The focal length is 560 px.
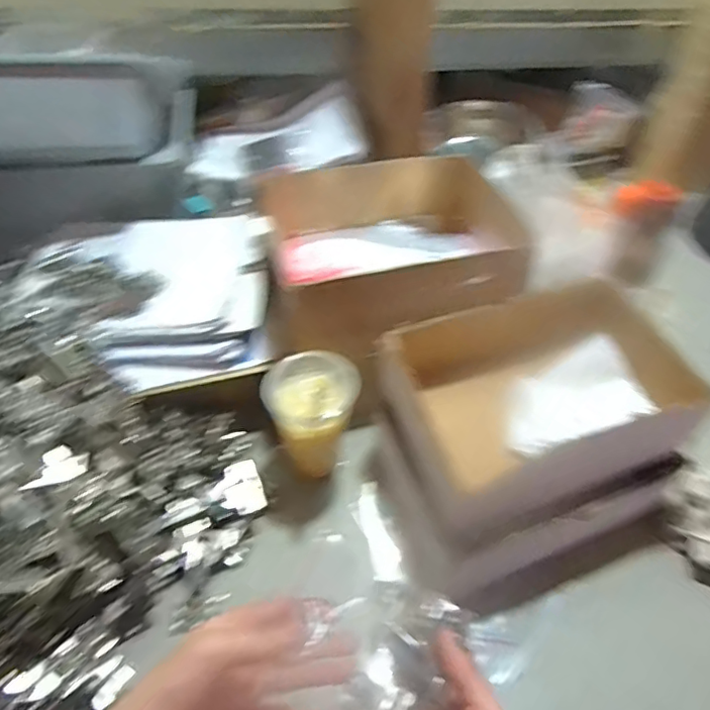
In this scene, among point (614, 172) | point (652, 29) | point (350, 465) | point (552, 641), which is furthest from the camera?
point (614, 172)

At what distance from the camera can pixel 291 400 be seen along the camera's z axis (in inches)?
24.40

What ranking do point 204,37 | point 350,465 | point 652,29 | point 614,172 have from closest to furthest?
point 350,465, point 204,37, point 652,29, point 614,172

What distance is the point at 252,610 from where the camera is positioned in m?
0.444

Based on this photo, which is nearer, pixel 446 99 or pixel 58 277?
pixel 58 277

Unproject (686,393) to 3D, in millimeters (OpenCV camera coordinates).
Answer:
(370, 40, 609)

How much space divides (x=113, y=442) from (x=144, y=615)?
177 millimetres

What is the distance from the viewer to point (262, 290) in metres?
0.738

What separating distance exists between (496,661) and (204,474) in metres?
0.371

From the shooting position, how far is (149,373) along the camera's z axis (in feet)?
2.231

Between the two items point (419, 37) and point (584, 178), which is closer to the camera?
point (419, 37)

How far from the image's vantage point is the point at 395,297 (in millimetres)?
667

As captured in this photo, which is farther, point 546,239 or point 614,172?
point 614,172

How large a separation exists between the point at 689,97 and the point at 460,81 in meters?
0.440

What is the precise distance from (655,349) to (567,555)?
264mm

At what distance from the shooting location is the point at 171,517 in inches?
25.20

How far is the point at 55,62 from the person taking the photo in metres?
0.703

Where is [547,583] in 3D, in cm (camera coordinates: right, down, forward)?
(22.7, 26.0, 67.7)

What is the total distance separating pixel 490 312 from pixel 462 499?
218 mm

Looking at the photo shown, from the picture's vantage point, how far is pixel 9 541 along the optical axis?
1.765 ft

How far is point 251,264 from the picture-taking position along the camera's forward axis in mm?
756

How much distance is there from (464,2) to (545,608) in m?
1.046

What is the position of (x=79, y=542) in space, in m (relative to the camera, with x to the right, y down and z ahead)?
(-0.248, 0.165, 0.561)
